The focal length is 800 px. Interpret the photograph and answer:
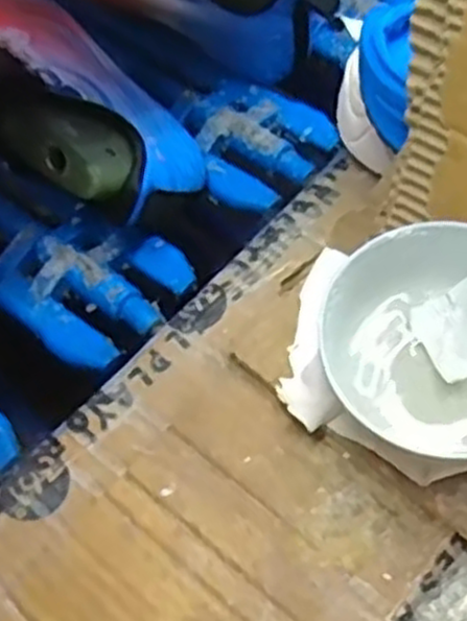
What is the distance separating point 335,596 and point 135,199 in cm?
24.4

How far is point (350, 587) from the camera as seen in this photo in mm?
339

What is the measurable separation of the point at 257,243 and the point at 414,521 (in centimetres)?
17.5

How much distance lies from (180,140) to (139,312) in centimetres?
11.4

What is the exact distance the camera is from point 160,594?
34.9 centimetres

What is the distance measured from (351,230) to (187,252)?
12.7cm

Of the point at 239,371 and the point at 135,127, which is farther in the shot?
the point at 135,127

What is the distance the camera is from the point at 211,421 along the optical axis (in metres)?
0.388

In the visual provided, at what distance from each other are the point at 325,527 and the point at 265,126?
11.39 inches

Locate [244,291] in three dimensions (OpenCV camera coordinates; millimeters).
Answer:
(6, -10, 426)

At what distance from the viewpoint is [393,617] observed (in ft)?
1.090

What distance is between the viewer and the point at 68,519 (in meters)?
0.370

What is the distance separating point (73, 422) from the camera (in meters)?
0.397

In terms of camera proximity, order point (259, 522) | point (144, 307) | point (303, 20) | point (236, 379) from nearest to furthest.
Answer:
1. point (259, 522)
2. point (236, 379)
3. point (144, 307)
4. point (303, 20)

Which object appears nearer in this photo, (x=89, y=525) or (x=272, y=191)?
(x=89, y=525)

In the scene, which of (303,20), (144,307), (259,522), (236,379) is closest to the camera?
(259,522)

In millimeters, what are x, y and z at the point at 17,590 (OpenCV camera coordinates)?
(-96, 125, 356)

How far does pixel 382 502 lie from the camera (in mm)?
355

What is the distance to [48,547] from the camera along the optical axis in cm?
36.4

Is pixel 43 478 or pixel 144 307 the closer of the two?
pixel 43 478

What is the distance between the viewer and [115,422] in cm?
39.4

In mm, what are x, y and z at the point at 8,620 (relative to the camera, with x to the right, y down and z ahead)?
(-98, 136, 351)

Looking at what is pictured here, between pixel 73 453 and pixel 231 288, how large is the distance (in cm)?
11.8
